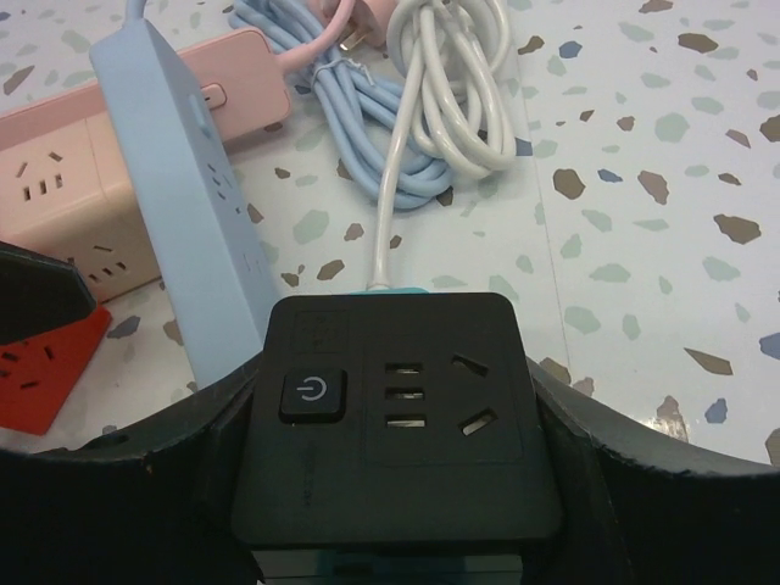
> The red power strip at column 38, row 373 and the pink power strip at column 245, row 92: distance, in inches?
5.9 in
